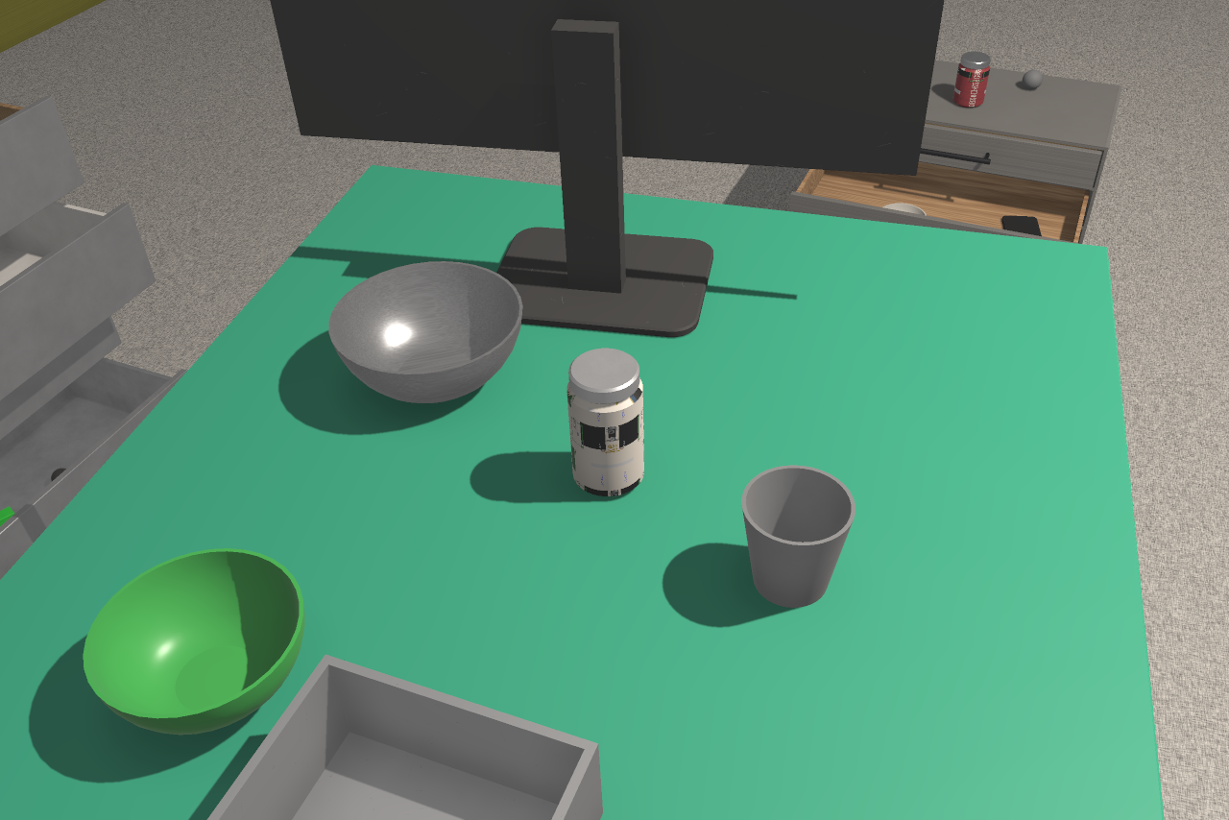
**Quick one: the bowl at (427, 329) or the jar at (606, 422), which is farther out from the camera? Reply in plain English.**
The farther one is the bowl.

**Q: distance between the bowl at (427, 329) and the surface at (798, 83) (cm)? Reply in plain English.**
That's roughly 41.7 cm.

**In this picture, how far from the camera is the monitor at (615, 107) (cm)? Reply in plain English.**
About 102.0 cm from the camera.

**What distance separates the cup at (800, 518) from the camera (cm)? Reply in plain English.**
Around 86.6 cm.

